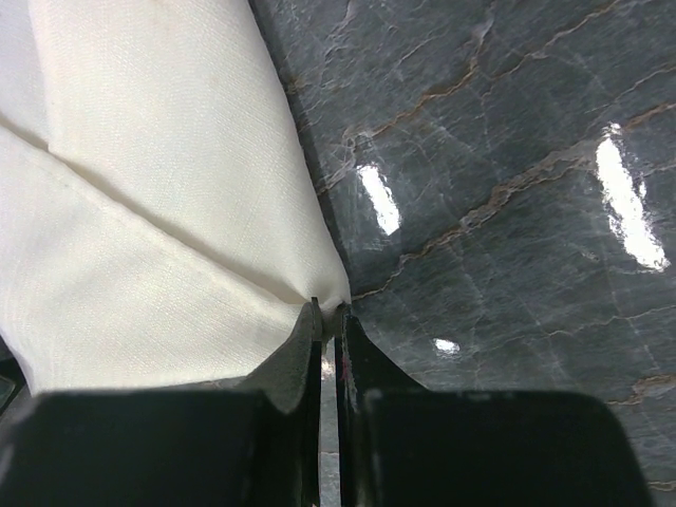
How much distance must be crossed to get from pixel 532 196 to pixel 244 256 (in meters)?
0.101

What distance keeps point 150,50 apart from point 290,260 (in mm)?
89

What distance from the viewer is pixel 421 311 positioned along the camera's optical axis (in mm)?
141

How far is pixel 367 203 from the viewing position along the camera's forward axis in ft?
0.445

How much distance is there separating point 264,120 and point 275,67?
1.7 cm

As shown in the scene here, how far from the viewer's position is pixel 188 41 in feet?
0.446

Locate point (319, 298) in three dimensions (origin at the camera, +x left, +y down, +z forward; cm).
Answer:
(0.6, 1.6, 14.8)

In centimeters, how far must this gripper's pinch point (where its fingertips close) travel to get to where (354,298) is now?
1.0

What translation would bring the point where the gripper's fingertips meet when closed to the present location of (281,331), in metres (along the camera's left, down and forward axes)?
(0.019, 0.009, 0.010)

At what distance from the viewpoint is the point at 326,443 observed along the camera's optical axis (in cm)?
9.9

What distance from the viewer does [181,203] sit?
0.162m

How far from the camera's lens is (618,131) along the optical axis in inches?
4.02

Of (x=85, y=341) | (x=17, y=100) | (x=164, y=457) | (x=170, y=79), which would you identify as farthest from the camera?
(x=85, y=341)

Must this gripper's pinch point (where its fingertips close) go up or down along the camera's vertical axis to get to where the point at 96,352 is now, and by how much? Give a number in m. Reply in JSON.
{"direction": "down", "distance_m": 0.030}

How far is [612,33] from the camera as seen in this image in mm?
96

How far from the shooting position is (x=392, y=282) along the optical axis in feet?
0.466

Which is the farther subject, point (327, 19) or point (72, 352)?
point (72, 352)

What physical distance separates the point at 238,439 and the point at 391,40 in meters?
0.115

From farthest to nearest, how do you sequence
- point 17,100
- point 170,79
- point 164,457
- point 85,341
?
point 85,341
point 17,100
point 170,79
point 164,457

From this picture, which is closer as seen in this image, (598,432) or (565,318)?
(598,432)

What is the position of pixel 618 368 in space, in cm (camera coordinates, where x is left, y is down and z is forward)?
(-8.4, 3.4, 12.2)

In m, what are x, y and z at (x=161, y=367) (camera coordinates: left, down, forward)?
(0.083, 0.053, 0.194)

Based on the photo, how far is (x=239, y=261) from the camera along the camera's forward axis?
0.159m

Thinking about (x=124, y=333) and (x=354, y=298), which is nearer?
(x=354, y=298)

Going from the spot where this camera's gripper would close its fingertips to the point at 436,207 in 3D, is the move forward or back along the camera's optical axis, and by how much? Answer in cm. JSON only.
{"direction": "back", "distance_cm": 2.2}
